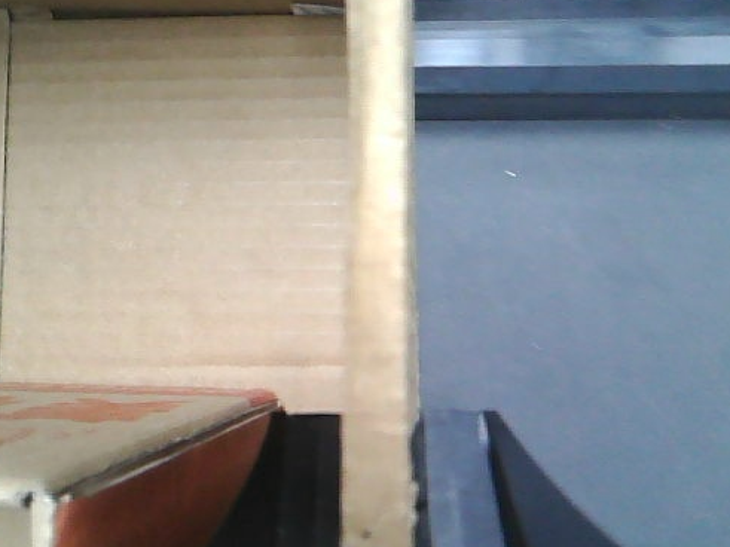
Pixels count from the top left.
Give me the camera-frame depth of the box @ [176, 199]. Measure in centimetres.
~27.4cm

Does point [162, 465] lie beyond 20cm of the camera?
no

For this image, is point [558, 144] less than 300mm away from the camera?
no

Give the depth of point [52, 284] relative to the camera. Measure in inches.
~10.9in

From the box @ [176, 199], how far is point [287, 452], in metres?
~0.195m

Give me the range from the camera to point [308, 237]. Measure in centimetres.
~27.7cm

